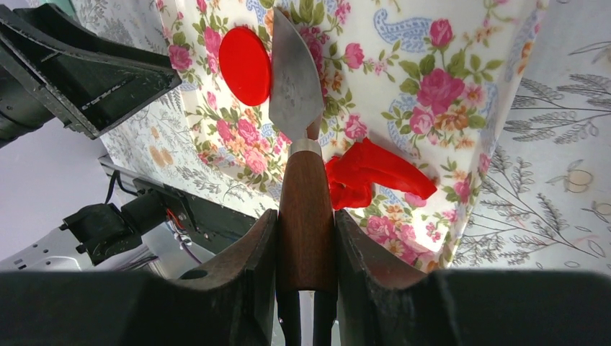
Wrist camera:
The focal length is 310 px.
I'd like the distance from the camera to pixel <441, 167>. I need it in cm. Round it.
20
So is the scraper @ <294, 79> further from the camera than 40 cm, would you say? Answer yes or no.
No.
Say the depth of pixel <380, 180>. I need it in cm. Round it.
22
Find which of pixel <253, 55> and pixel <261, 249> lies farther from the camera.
pixel <253, 55>
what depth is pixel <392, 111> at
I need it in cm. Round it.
20
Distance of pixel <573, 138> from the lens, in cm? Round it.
15
